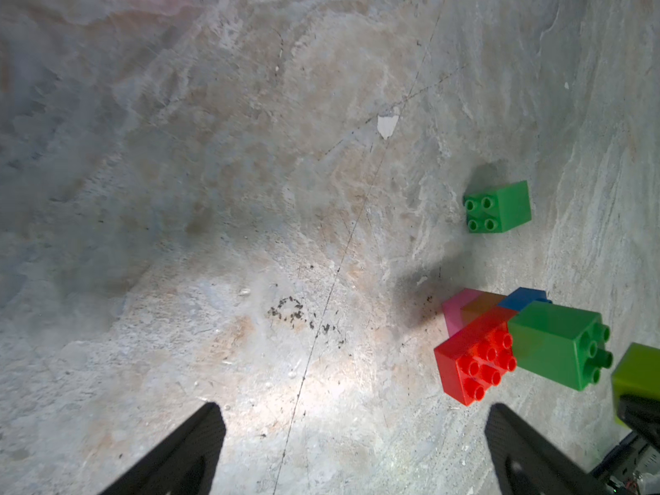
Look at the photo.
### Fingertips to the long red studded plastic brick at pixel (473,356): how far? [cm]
11 centimetres.

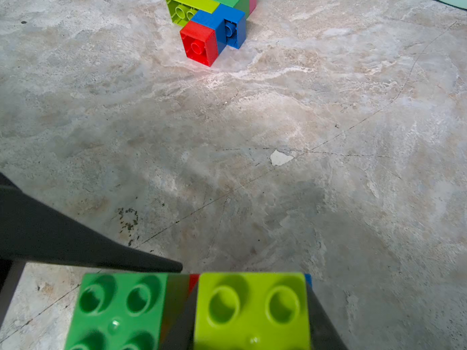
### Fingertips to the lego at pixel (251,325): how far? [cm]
4 centimetres.

